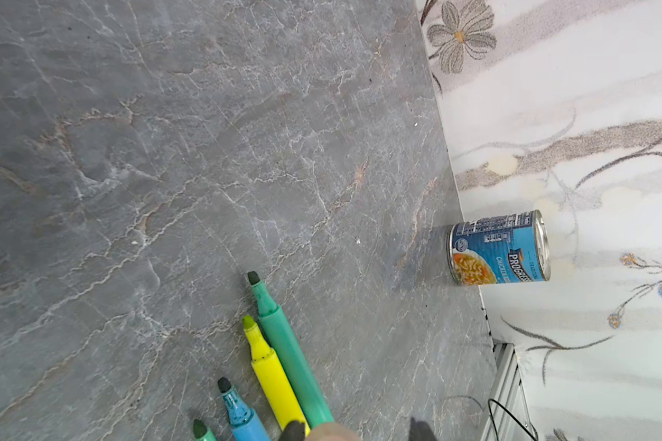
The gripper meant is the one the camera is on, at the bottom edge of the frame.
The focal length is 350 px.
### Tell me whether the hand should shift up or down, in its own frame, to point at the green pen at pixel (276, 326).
down

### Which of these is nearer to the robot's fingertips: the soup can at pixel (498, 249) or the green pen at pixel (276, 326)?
the green pen

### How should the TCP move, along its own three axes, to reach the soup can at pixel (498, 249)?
right 17.4 cm, down 12.3 cm, forward 31.8 cm

